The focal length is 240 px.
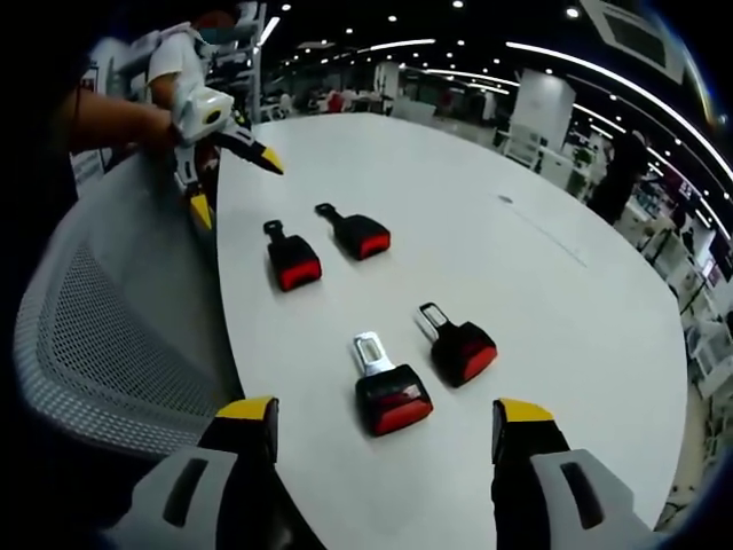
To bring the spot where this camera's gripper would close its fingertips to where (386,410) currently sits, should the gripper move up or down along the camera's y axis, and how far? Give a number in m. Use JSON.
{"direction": "down", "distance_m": 0.028}

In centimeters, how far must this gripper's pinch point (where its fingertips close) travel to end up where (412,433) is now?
7.8

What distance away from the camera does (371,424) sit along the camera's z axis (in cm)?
16.2

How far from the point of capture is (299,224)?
359 millimetres

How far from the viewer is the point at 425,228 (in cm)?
37.6

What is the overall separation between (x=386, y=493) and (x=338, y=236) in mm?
296

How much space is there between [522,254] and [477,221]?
0.352ft

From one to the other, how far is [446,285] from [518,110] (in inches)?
214.36

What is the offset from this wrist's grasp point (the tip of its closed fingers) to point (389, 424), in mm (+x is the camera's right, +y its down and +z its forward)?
(8, 40, 33)

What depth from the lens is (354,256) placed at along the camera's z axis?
1.028 feet

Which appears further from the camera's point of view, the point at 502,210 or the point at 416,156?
the point at 416,156

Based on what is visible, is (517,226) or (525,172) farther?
(525,172)

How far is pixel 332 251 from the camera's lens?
0.317m

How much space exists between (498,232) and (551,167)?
280.6cm

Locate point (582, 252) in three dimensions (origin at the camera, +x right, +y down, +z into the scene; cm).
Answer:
(48.0, -7.5, 40.5)

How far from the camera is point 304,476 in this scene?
5.38 inches

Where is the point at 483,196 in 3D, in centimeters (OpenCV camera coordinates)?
(26.2, -21.2, 51.3)

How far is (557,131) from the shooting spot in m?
2.913

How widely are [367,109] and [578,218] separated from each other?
4.917m

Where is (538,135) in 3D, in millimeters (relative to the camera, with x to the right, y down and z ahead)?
(1991, -1807, 2023)

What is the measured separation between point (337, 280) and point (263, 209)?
0.229 meters

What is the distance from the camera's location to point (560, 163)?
1940 mm

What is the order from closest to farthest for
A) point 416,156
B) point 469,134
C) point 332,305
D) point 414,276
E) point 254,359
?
point 254,359 < point 332,305 < point 414,276 < point 416,156 < point 469,134

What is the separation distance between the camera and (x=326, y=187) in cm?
46.1

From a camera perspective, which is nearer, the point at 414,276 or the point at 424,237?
the point at 414,276

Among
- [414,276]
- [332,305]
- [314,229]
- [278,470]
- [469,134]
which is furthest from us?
[469,134]

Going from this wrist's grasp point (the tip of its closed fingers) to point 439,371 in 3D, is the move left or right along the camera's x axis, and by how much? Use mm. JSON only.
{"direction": "right", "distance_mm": 56}
